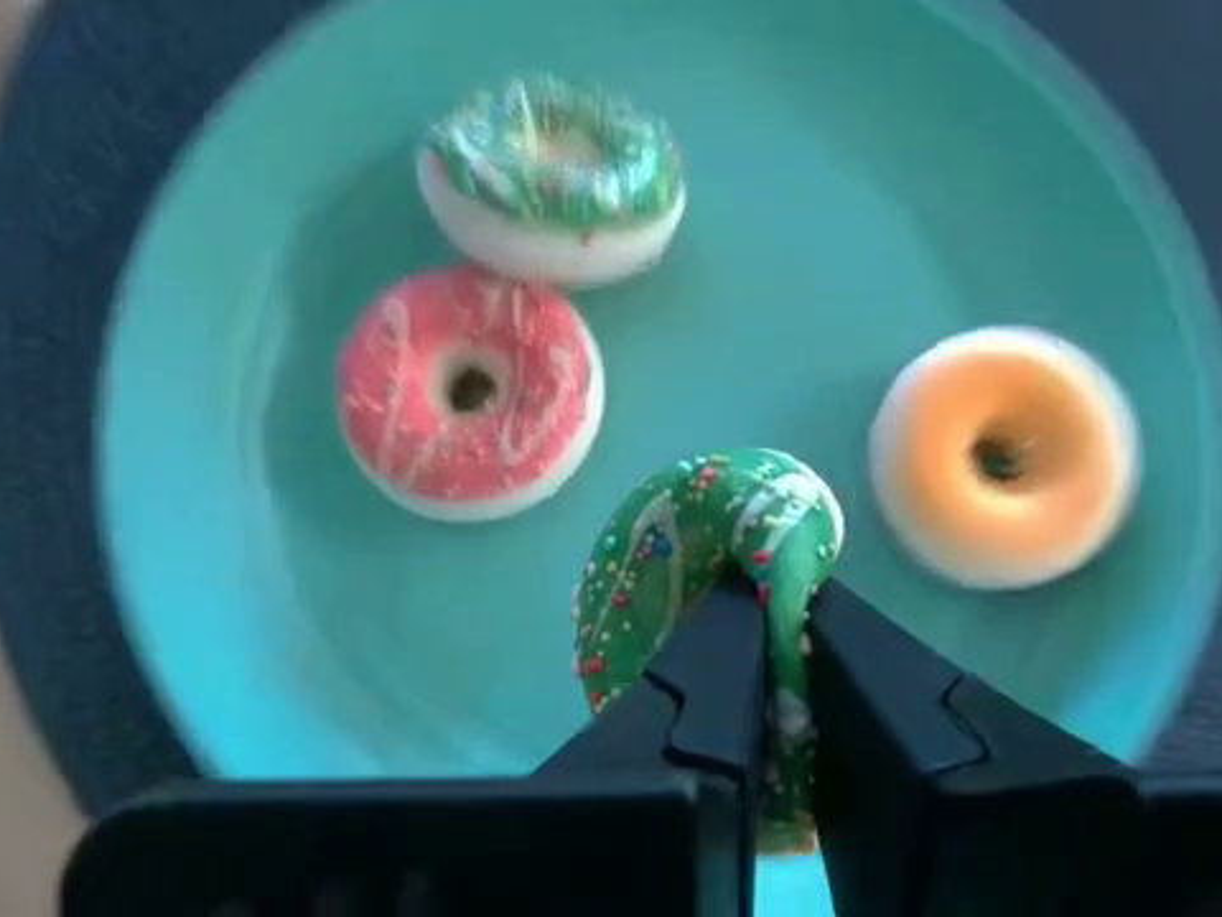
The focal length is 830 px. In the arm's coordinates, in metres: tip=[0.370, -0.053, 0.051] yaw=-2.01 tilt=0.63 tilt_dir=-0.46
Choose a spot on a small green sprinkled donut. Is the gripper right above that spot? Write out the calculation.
Small green sprinkled donut: pixel (706, 574)
Going straight down, the gripper lands at: (759, 625)
Error right in the picture ≈ -0.011 m
Error up in the picture ≈ 0.002 m
Picture right, in the arm's axes = (cos(yaw), sin(yaw)) = (cos(-2.01), sin(-2.01)) = (-0.425, -0.905)
Picture up, in the arm's axes = (-sin(yaw), cos(yaw)) = (0.905, -0.425)
Move = error right × picture right + error up × picture up = -0.011 × (-0.425, -0.905) + 0.002 × (0.905, -0.425) = (0.006, 0.009) m
New position = tip + move = (0.370, -0.053) + (0.006, 0.009) = (0.376, -0.044) m
Distance to move = √(0.006² + 0.009²) = 0.011 m
Lined up (within 0.02 m)? 0.011 < 0.02, so yes
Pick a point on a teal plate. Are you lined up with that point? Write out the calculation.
Teal plate: pixel (212, 332)
Going straight down, the gripper lands at: (759, 625)
Error right in the picture ≈ -0.101 m
Error up in the picture ≈ 0.051 m
Picture right, in the arm's axes = (cos(yaw), sin(yaw)) = (cos(-2.01), sin(-2.01)) = (-0.425, -0.905)
Picture up, in the arm's axes = (-sin(yaw), cos(yaw)) = (0.905, -0.425)
Move = error right × picture right + error up × picture up = -0.101 × (-0.425, -0.905) + 0.051 × (0.905, -0.425) = (0.089, 0.070) m
New position = tip + move = (0.370, -0.053) + (0.089, 0.070) = (0.459, 0.017) m
Distance to move = √(0.089² + 0.070²) = 0.113 m
Lined up (within 0.02 m)? 0.113 ≥ 0.02, so no
